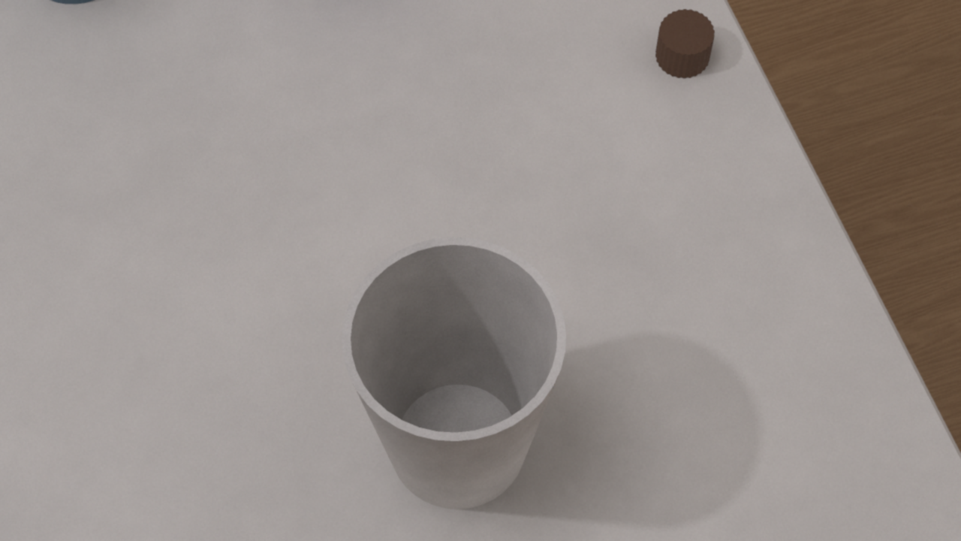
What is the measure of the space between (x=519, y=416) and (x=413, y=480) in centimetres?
8.1

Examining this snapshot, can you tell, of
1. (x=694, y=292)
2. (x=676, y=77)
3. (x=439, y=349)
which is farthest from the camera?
(x=676, y=77)

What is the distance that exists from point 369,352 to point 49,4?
261 mm

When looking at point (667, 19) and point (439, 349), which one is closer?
point (439, 349)

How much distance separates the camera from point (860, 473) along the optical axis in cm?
65.7

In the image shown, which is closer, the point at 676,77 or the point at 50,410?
the point at 50,410

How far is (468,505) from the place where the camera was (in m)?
0.646

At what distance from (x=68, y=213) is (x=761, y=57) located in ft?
3.153

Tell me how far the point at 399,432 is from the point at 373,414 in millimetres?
11

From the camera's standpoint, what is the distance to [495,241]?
703 millimetres

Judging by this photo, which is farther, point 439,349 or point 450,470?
point 439,349

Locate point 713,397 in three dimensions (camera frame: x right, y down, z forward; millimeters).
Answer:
(91, 50, 671)

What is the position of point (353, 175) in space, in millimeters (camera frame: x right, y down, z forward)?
(-53, -40, 717)

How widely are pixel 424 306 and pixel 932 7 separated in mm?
1085

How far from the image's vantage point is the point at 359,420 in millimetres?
667

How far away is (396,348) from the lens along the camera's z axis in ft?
2.057

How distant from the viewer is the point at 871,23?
1.571 meters

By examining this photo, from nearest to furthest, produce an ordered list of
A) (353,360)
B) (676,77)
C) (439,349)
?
(353,360)
(439,349)
(676,77)

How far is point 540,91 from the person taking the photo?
0.736 metres

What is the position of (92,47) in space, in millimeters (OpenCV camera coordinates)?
(-169, -97, 747)

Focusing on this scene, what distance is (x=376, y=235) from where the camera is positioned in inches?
27.72

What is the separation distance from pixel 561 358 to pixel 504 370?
3.08 inches

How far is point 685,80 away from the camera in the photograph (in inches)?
29.08
